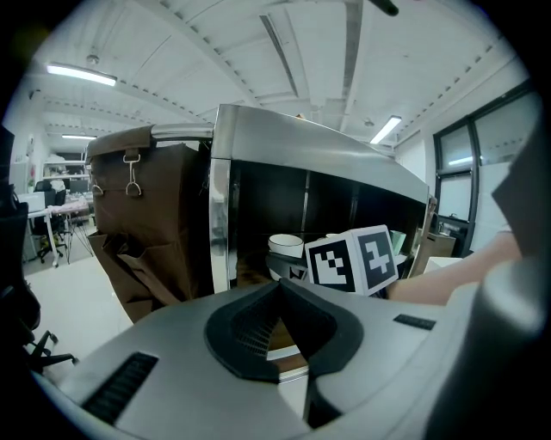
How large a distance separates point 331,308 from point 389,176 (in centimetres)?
32.8

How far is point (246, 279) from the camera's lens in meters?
0.265

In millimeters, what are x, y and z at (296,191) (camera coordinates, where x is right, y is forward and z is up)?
(102, 655, 143)

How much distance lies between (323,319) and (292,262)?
4.99 inches

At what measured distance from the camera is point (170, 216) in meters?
0.155

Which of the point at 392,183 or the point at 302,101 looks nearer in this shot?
the point at 392,183

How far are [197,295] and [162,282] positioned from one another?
0.076 m

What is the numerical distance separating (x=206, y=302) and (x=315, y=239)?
24.59 inches

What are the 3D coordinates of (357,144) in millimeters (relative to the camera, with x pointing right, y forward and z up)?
(148, 197, 137)

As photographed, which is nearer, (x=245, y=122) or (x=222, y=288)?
(x=245, y=122)

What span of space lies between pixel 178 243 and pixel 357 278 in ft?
0.752

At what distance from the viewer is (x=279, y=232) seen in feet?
2.188

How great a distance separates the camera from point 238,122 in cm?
14.4

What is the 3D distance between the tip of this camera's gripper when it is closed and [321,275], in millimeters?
48

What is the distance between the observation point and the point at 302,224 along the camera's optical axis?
27.49 inches

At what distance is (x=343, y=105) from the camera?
71.28 inches

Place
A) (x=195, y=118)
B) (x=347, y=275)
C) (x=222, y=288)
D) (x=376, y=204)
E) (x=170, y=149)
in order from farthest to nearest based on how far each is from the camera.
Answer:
(x=195, y=118) → (x=376, y=204) → (x=222, y=288) → (x=170, y=149) → (x=347, y=275)

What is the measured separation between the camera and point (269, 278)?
280mm

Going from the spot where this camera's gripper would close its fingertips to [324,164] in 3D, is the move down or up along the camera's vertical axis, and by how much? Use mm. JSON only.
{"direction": "up", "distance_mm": 139}

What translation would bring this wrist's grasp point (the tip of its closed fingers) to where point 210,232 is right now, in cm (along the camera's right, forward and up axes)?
(-9.7, 5.4, 3.5)

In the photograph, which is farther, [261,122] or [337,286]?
[261,122]

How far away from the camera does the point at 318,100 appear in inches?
62.71

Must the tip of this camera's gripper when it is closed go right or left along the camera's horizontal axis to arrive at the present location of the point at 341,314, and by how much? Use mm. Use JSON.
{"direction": "right", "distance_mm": 26}

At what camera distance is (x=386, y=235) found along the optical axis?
12.0 centimetres

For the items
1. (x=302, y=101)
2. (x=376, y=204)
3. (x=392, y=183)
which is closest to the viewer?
(x=392, y=183)

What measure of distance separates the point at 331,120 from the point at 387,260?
3.467 m

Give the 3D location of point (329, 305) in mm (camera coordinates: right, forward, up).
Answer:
(31, 66, -51)
